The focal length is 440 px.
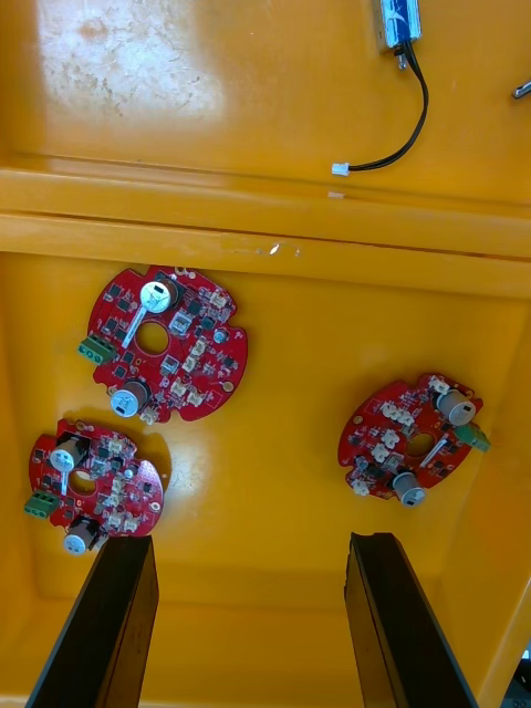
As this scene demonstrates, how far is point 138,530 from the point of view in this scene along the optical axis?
0.928ft

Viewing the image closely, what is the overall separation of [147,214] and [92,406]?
146 mm

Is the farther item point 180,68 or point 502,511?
point 502,511

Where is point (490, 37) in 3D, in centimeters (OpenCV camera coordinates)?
(10.9, -14.2, 19.9)

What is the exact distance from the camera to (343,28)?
0.649ft

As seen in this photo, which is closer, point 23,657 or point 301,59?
point 301,59

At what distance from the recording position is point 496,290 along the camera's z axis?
0.579 ft

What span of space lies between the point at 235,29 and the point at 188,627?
0.37 m

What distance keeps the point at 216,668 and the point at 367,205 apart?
311mm

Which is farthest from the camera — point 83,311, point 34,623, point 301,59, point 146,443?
point 34,623

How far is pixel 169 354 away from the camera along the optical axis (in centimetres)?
24.4

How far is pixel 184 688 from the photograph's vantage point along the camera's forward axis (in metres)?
0.28

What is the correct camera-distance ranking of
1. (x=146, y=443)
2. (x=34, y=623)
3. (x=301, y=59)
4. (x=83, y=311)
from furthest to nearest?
1. (x=34, y=623)
2. (x=146, y=443)
3. (x=83, y=311)
4. (x=301, y=59)

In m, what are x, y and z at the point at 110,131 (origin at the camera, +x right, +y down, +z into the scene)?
(-0.071, -0.104, 0.212)

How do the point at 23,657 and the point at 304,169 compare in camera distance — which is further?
the point at 23,657

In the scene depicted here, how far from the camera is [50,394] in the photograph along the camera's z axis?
0.862 ft

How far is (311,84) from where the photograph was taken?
0.21 metres

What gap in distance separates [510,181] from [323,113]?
10.3 centimetres

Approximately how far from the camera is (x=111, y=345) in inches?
9.67

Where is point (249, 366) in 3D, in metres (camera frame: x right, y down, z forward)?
(-0.003, 0.014, 0.256)

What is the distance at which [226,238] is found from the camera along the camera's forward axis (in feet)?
0.55

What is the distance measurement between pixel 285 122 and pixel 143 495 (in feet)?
0.75
